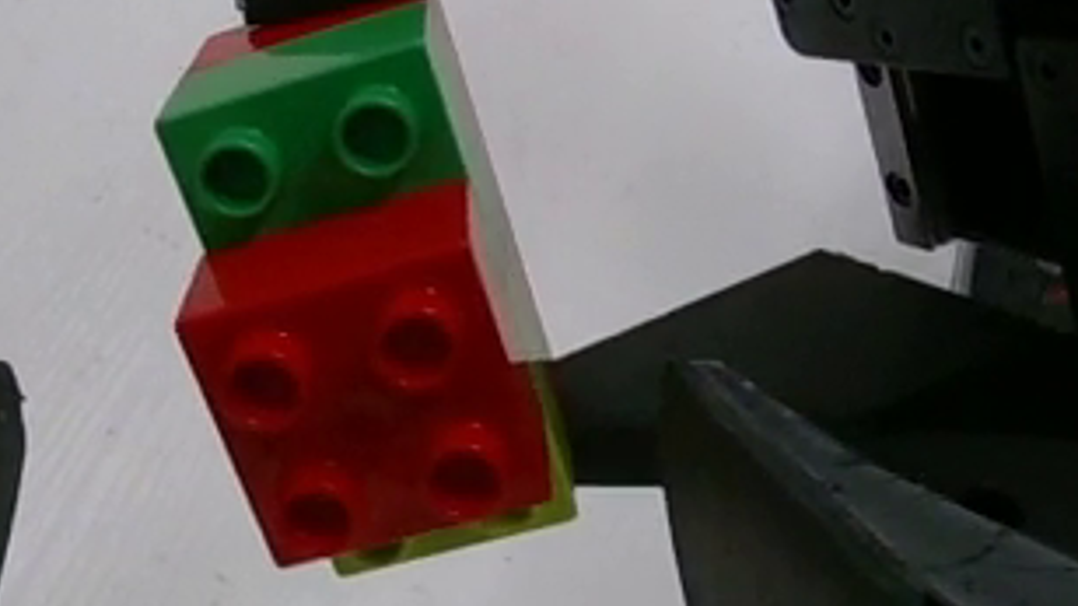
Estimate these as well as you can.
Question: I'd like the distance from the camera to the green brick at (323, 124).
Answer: Close to 14.8 cm.

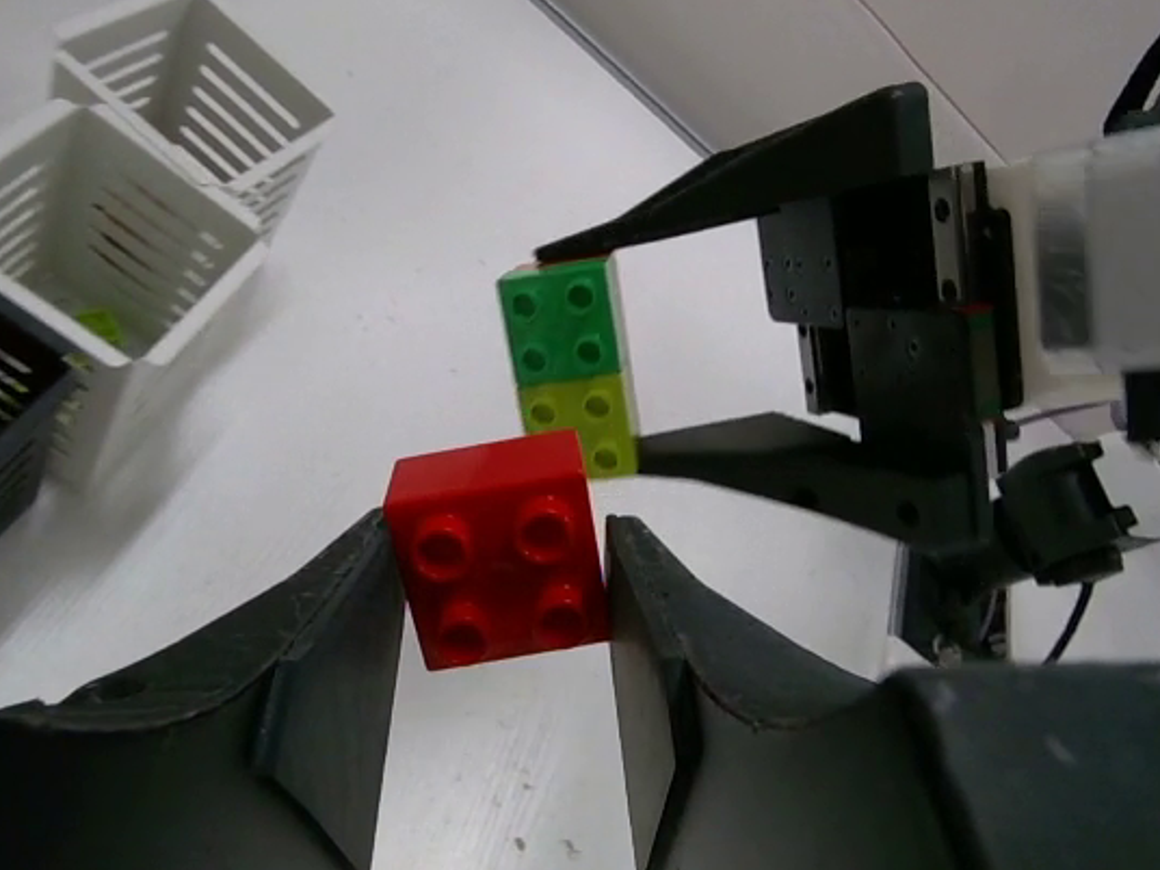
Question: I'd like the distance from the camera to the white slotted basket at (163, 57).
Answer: Close to 36.4 cm.

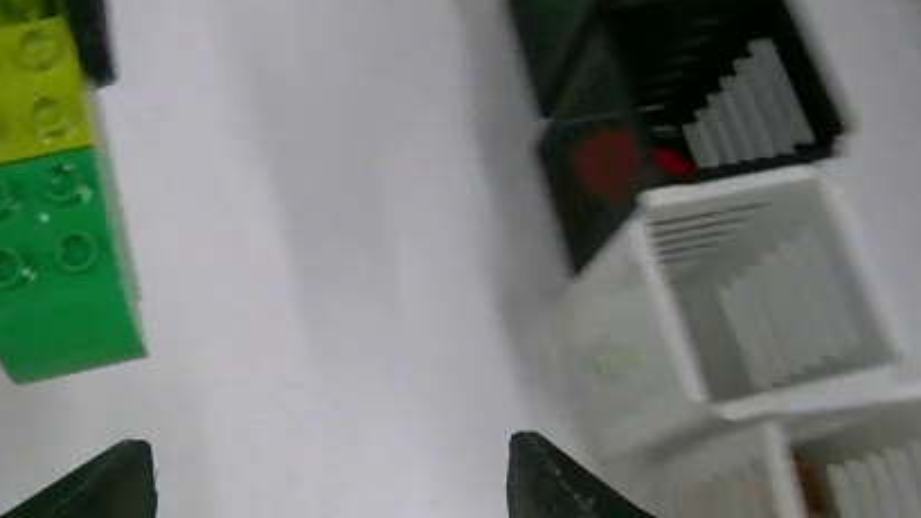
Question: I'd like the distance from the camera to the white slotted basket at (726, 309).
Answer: Close to 40.8 cm.

